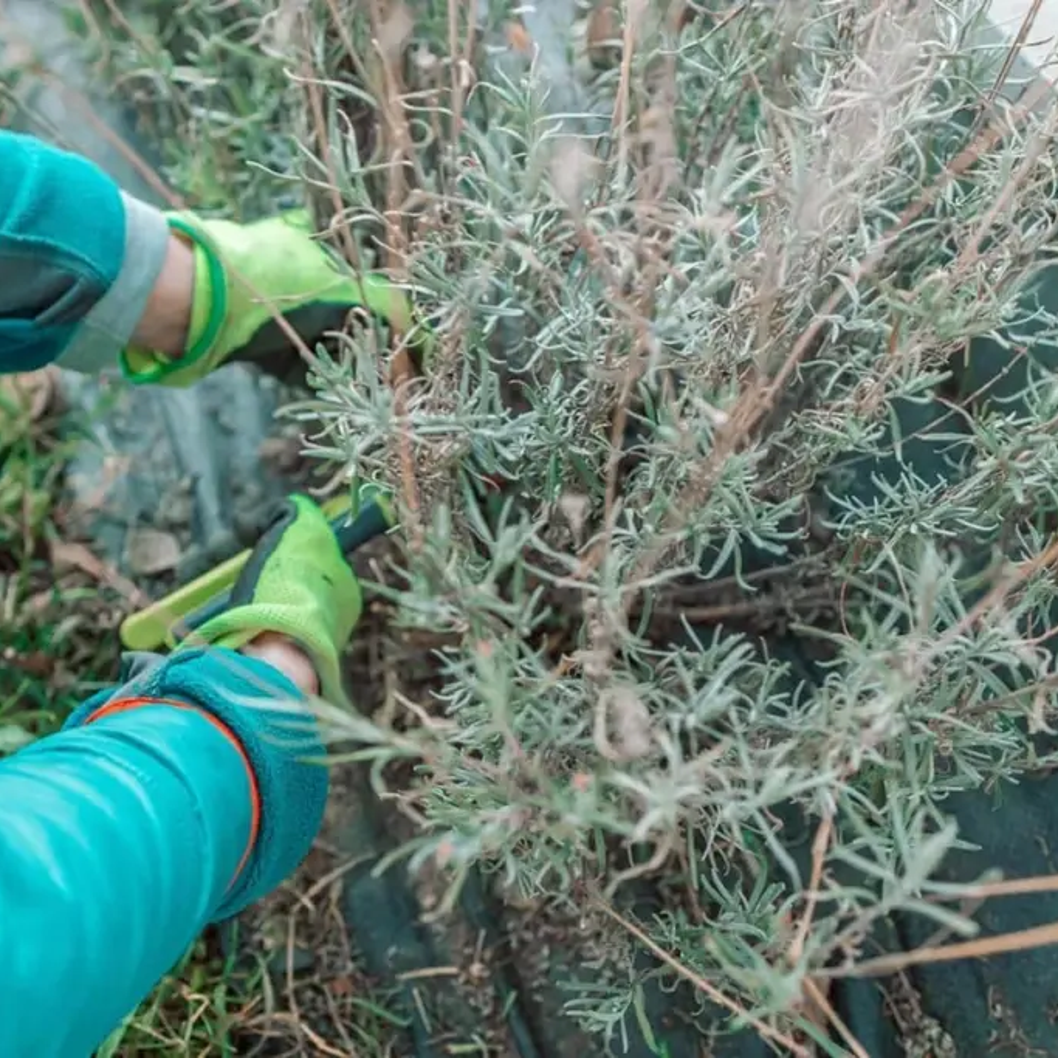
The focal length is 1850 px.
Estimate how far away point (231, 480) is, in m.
1.048
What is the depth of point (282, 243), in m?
0.970
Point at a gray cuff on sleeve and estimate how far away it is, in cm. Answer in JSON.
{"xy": [121, 293], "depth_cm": 92.7}
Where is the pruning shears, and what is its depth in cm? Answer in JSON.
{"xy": [223, 577], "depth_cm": 96.2}
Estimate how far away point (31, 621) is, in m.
1.013
